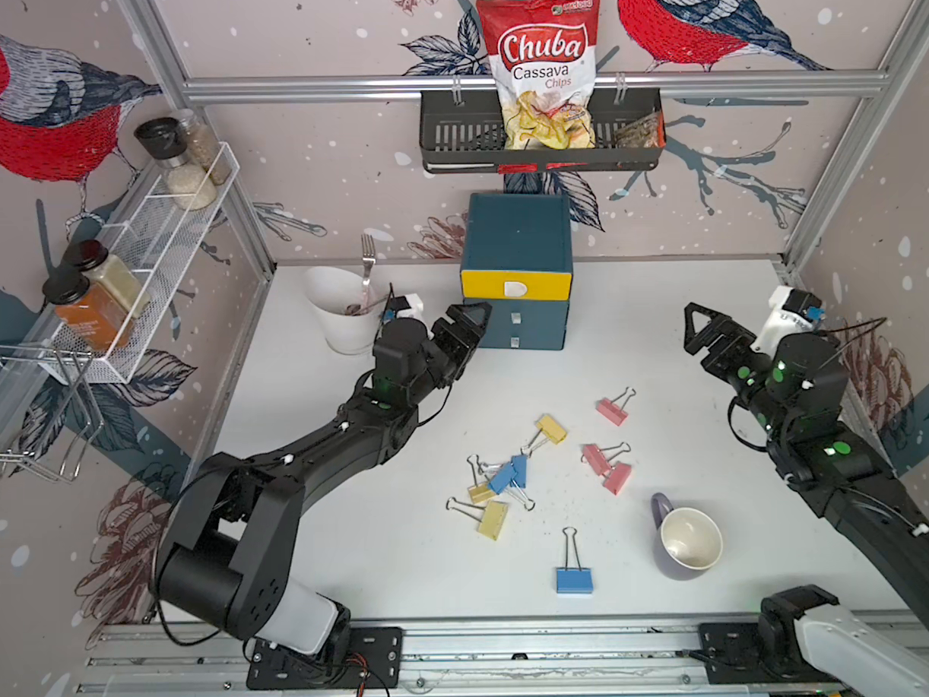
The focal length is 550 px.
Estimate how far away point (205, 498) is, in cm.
46.6
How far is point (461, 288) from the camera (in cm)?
94.9
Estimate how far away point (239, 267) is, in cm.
118.4
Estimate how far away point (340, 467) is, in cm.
57.4
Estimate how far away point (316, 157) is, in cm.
108.7
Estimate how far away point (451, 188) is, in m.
1.16
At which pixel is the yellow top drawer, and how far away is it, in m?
(473, 284), 0.932 m
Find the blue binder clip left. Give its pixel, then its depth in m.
(506, 472), 0.905 m
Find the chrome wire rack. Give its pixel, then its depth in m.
(75, 470), 0.645 m
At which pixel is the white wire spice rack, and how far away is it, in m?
(160, 234), 0.839 m
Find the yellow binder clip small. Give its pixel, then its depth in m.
(480, 489), 0.901 m
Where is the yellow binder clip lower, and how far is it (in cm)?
(493, 517), 85.9 cm
